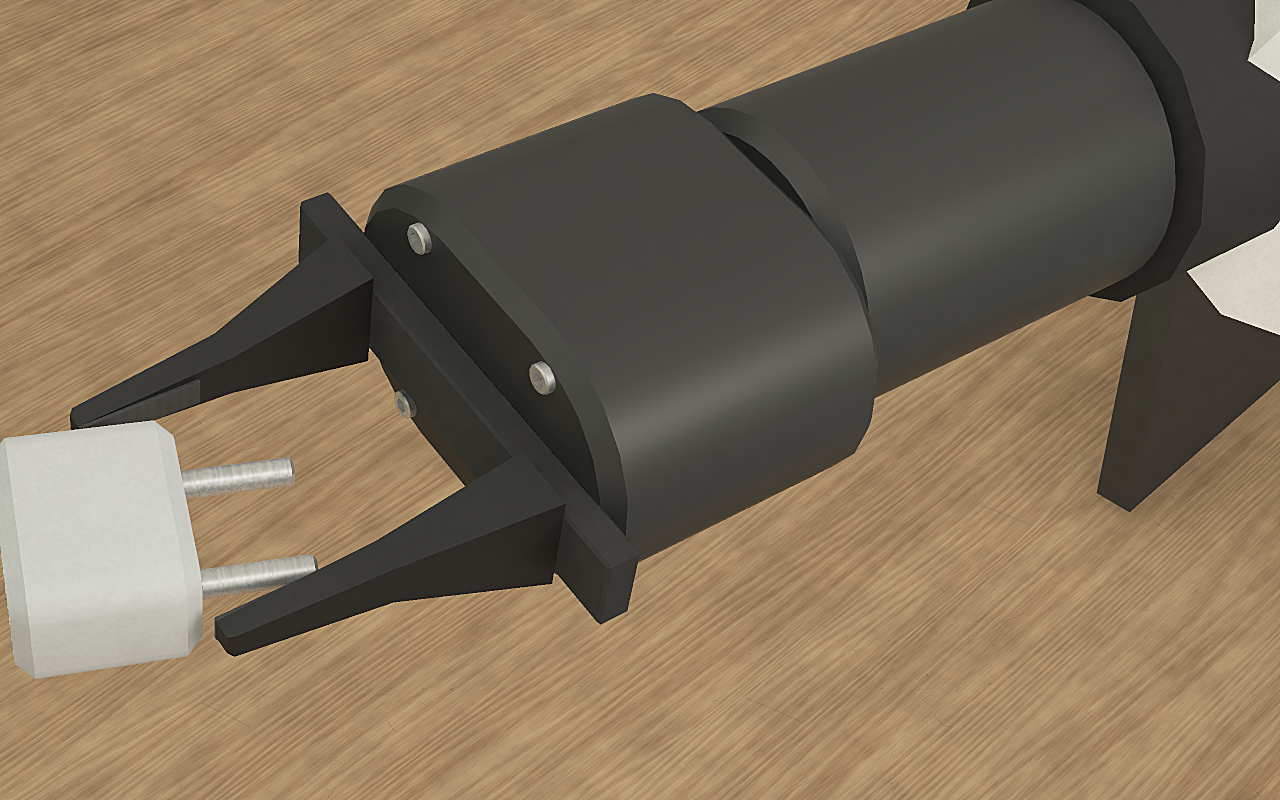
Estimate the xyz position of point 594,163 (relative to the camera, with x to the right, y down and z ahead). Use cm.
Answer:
(-0.7, -3.8, 35.2)

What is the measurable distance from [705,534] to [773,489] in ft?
5.435

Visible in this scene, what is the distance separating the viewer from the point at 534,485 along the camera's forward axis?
326 millimetres

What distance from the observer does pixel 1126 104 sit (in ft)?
1.261

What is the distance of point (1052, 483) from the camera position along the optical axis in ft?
6.755

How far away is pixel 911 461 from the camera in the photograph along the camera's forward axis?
6.825ft

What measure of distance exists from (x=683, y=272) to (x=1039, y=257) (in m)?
0.074

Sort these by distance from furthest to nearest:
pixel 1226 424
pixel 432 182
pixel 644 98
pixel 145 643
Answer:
1. pixel 1226 424
2. pixel 644 98
3. pixel 432 182
4. pixel 145 643

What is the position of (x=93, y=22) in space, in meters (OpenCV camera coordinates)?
(-0.657, -0.454, 2.645)

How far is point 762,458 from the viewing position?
0.343 m

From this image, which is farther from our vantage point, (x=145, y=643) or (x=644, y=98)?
(x=644, y=98)

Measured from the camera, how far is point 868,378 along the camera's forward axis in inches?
13.77

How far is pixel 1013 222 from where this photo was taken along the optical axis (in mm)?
371

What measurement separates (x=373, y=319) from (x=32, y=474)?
0.214 ft

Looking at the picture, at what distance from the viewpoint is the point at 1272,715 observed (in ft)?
6.071

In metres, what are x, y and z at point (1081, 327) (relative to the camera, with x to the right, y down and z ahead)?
(0.447, -0.073, 2.229)

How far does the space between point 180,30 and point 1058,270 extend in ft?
7.783

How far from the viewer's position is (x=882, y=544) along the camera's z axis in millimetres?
1998

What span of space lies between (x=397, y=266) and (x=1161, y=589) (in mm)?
1690

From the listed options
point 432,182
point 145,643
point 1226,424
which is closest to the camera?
point 145,643

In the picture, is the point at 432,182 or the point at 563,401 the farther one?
the point at 432,182

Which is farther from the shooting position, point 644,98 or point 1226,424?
point 1226,424

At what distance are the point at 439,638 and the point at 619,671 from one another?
0.161 meters
